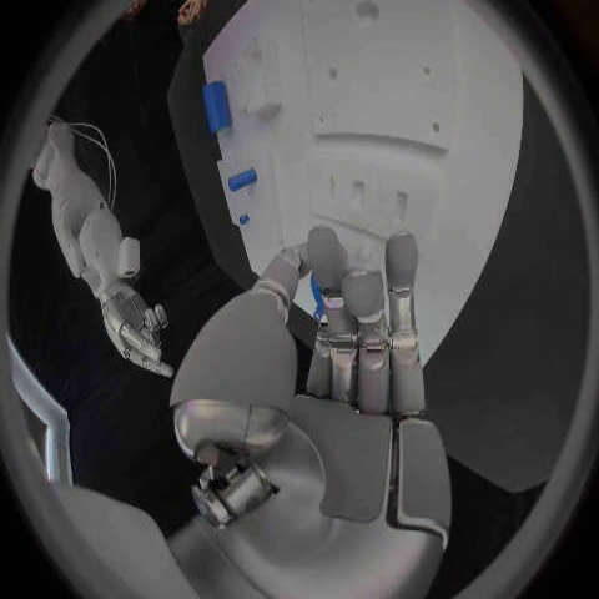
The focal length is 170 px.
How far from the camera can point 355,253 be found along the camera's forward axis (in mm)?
168

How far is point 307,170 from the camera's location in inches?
5.93

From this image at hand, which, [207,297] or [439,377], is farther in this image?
[207,297]

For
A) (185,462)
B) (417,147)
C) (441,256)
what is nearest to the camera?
(417,147)

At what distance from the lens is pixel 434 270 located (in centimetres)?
11.9

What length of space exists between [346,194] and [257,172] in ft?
0.406

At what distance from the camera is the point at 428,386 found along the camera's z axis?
0.197m

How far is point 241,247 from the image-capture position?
1.285 feet

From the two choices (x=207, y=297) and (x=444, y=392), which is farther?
(x=207, y=297)

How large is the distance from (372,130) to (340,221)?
0.074 metres

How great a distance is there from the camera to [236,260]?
46.3cm

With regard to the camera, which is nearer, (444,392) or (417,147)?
(417,147)

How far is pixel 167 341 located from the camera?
0.837m

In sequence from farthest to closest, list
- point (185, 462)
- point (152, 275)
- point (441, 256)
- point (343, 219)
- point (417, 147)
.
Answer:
1. point (152, 275)
2. point (185, 462)
3. point (343, 219)
4. point (441, 256)
5. point (417, 147)

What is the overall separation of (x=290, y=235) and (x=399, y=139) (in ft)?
0.549

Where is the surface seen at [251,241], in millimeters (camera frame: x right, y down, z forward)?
(-104, -96, 329)

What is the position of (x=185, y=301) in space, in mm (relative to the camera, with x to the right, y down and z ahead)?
(-832, 3, 1041)

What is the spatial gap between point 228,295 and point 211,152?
32.04 inches

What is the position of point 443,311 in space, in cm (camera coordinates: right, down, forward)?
(13.3, 0.8, 12.9)

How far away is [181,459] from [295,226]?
0.792 meters

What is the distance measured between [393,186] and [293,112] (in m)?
0.113

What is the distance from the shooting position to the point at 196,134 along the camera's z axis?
0.271 meters

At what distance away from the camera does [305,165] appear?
0.155 metres
